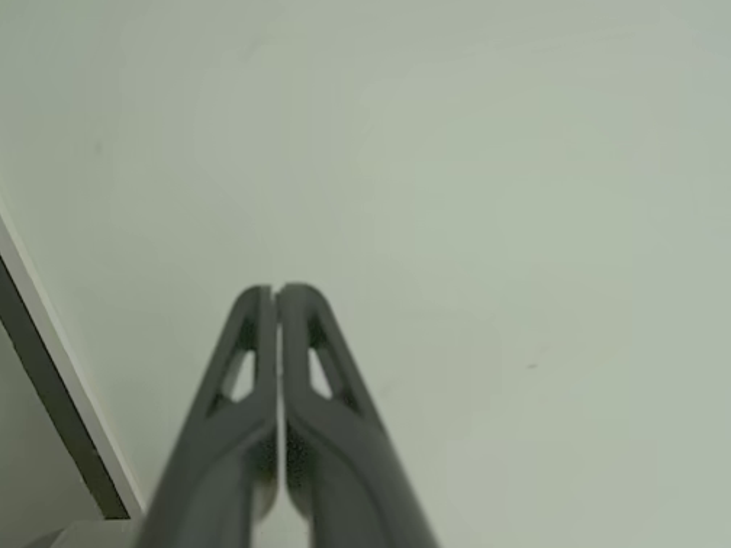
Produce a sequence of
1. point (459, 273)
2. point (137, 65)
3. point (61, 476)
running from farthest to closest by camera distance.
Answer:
point (61, 476)
point (459, 273)
point (137, 65)

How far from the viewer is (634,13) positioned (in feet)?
1.983

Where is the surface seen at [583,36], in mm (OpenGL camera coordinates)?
(181, 200, -614)

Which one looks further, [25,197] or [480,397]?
[480,397]

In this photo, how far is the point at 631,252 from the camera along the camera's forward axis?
0.733 meters

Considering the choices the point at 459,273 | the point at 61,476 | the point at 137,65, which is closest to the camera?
the point at 137,65

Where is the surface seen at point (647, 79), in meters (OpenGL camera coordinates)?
(0.239, 0.168, -0.635)

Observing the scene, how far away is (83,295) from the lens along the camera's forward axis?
76.8cm

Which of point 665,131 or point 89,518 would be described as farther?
point 89,518

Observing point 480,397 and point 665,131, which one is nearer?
point 665,131

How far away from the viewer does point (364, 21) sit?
60.2 cm

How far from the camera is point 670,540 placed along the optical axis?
973 mm

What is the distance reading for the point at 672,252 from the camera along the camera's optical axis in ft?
2.404

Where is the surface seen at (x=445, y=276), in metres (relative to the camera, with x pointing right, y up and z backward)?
(0.081, -0.002, -0.749)

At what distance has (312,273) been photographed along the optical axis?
0.745 meters

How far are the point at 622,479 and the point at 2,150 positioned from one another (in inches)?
31.85

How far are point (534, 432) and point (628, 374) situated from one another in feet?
0.423

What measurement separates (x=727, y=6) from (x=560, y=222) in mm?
226

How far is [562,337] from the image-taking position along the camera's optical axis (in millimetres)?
792

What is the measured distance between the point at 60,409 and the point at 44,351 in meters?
0.101

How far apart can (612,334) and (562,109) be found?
0.871 feet

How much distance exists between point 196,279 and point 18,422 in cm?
29.6

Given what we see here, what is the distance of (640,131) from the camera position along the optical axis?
662 millimetres
